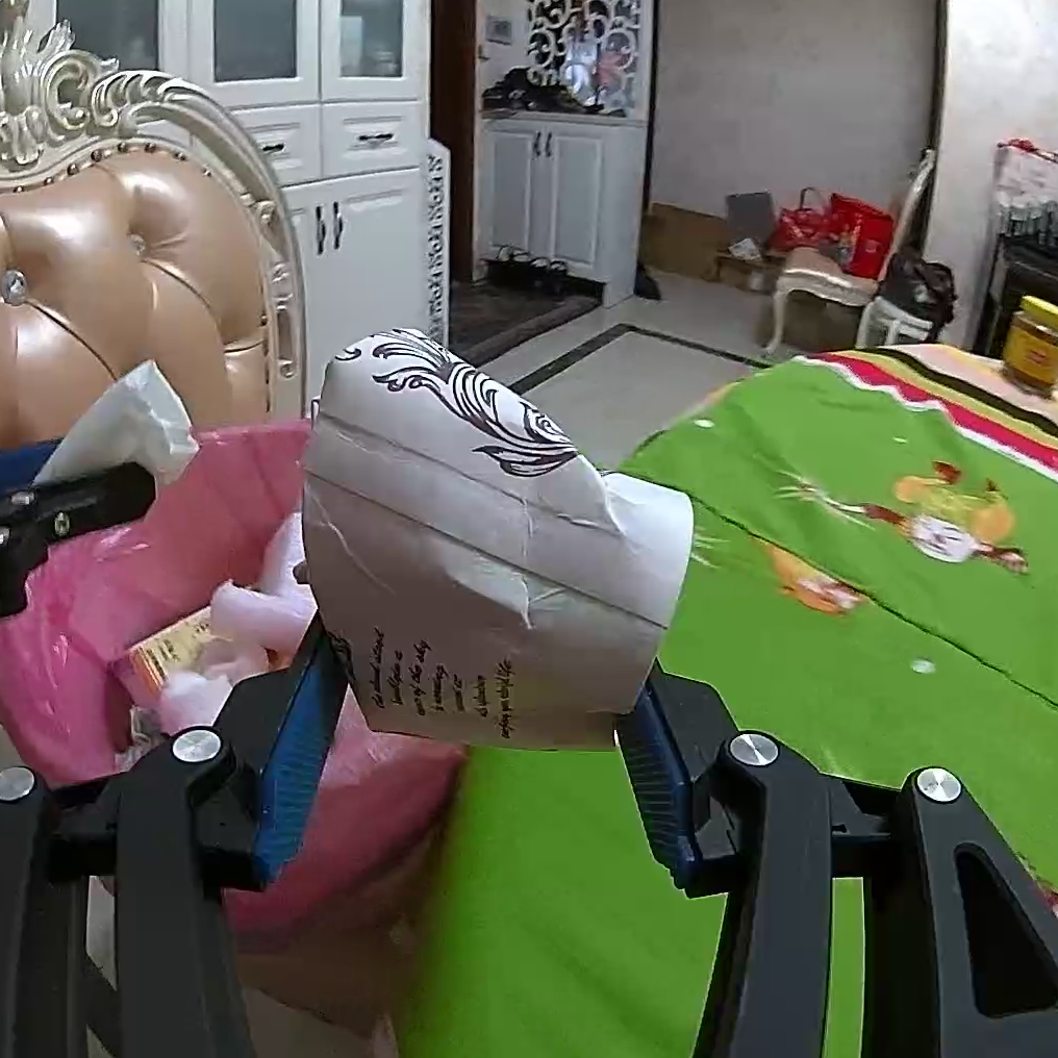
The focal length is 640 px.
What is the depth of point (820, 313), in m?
2.62
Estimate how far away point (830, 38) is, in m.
2.65
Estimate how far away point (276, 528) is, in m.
0.38
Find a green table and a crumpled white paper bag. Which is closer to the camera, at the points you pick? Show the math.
Green table: at (939, 635), depth ≈ 26.5 cm
Crumpled white paper bag: at (481, 552), depth ≈ 9.1 cm
Compare the depths: 9.1 < 26.5
Answer: crumpled white paper bag
